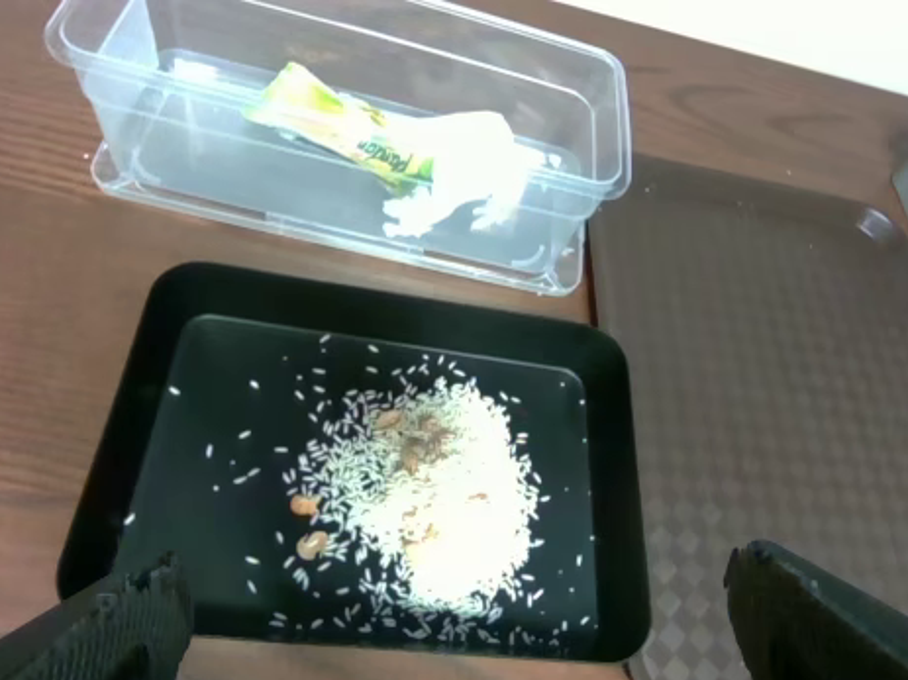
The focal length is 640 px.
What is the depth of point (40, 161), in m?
0.399
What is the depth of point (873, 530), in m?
0.405
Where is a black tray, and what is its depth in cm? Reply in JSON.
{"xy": [238, 324], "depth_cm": 37.3}
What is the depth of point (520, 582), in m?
0.341
